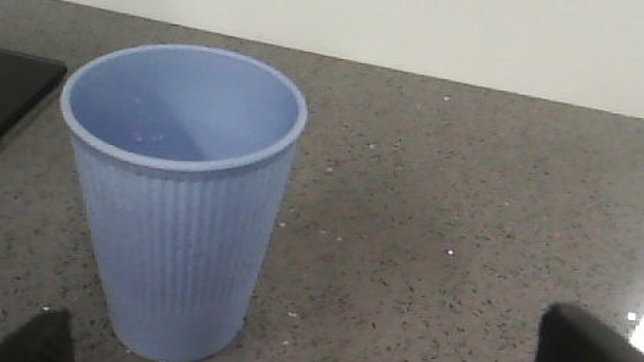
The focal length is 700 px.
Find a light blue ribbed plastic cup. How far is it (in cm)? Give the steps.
Pixel: (186, 131)
Endpoints: (169, 45), (235, 333)
Span in pixels = √((235 − 169)² + (333 − 45)²) = 295 px
Physical span ≈ 11.7 cm
Depth = focal length × physical span ÷ span in pixels = 700 × 11.7 ÷ 295 = 27.8 cm
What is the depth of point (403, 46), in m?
0.523
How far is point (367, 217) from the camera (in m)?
0.378
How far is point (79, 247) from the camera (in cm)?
33.0
